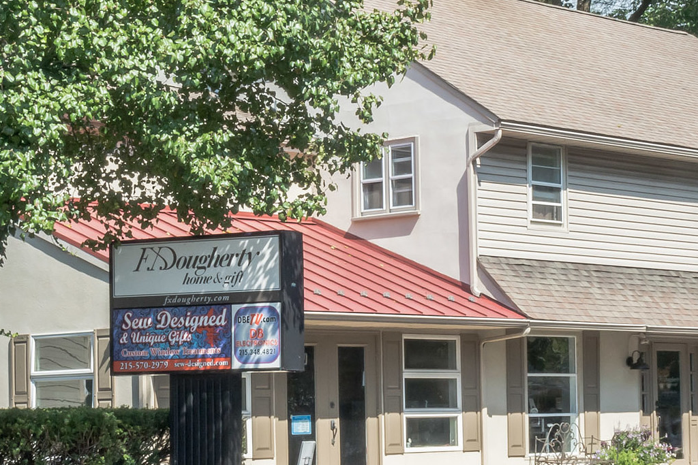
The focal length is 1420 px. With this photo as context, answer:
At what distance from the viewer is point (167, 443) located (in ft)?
54.7

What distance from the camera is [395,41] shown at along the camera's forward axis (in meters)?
16.1

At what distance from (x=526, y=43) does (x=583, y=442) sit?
28.2ft

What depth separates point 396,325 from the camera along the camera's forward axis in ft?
69.3

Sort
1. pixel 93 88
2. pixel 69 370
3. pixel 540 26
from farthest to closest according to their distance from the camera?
pixel 540 26, pixel 69 370, pixel 93 88

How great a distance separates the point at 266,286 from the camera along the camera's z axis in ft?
50.0

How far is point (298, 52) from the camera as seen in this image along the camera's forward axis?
14.8 meters

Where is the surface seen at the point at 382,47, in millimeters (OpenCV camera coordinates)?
(370, -2070, 15959)

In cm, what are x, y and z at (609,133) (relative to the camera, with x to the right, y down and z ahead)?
(456, -173, 2487)

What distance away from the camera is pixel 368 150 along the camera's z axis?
16.4 metres

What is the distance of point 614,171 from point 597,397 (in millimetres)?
4137

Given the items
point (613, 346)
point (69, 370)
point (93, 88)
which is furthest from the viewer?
point (613, 346)

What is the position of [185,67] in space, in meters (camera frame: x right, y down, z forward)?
(-1.64, -1.66, 14.30)

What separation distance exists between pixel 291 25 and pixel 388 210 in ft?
33.8

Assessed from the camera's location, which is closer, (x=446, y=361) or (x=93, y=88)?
(x=93, y=88)

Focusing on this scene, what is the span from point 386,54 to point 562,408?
10367 millimetres

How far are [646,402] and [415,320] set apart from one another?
6.66 metres

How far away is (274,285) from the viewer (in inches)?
598

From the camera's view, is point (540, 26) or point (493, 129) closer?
point (493, 129)

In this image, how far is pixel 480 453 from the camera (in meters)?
23.0

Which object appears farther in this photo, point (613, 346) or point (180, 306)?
point (613, 346)

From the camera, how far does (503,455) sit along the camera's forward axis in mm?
23341

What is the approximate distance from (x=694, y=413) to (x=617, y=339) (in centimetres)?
261
